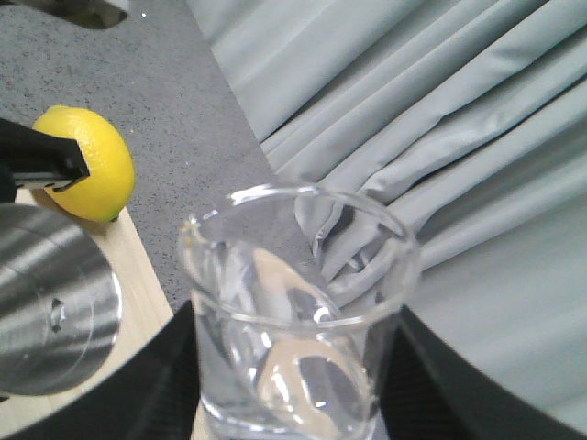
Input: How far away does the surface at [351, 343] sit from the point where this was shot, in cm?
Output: 11.3cm.
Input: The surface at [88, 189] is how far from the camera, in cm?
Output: 31.1cm.
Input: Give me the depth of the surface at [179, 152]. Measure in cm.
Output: 53.1cm.
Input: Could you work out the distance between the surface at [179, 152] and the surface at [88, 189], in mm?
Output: 227mm.
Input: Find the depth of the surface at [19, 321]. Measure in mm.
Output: 115mm.
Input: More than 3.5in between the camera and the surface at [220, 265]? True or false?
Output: True.
